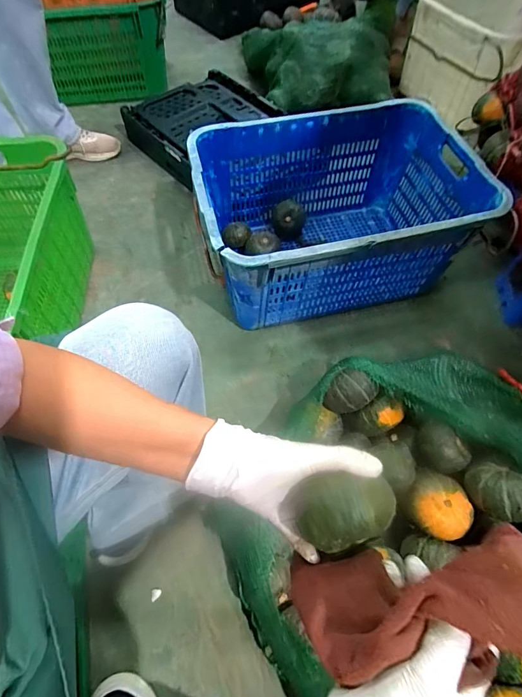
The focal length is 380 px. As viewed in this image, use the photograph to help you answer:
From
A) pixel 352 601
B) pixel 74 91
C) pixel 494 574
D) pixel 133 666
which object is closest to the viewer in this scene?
pixel 494 574

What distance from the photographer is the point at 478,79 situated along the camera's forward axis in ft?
3.77

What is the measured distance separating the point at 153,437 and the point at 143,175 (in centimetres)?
115.5

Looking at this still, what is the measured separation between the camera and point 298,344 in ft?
2.99

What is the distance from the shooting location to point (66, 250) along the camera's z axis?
0.83 meters

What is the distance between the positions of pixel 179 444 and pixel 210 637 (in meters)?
0.53

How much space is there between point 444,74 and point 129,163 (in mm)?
1041

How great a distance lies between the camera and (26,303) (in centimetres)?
69.6

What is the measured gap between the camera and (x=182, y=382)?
41.7cm

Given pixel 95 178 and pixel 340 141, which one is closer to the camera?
pixel 340 141

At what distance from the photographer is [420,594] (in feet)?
0.80

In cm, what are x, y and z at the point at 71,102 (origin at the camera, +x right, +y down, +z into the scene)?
(-69.1, -89.1, 135.8)

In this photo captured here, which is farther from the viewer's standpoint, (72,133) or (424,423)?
(72,133)

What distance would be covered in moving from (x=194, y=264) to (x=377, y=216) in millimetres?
551

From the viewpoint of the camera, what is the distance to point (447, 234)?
0.73m

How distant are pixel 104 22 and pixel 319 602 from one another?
1560 millimetres

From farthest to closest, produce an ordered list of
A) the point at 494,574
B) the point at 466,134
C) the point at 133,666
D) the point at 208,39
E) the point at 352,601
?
the point at 208,39, the point at 466,134, the point at 133,666, the point at 352,601, the point at 494,574

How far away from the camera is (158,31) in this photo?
3.883 feet

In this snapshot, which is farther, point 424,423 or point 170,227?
point 170,227

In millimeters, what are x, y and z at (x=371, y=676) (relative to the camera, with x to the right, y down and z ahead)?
(71, 211, 242)

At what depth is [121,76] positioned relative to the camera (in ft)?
4.28

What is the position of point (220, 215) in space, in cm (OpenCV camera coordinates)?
(-11.0, -35.9, 102.2)

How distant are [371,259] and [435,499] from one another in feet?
1.50
